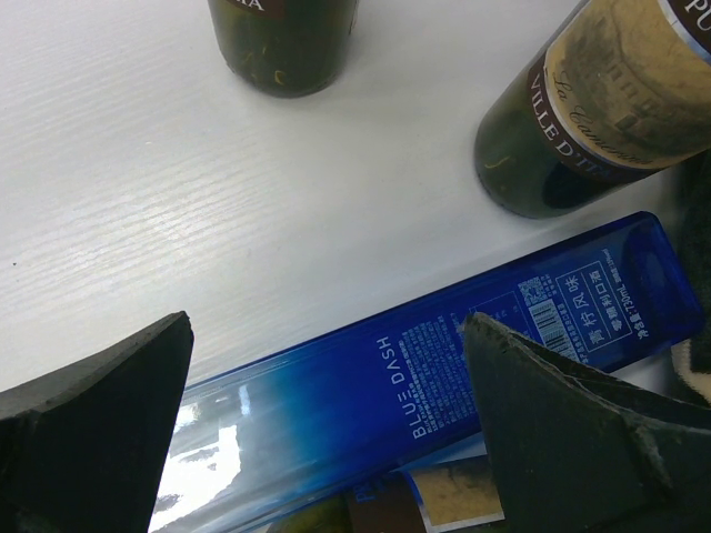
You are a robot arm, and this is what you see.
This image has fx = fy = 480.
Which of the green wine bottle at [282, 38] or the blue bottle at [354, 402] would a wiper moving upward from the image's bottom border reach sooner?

The blue bottle.

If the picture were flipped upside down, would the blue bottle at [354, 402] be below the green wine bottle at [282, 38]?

No.

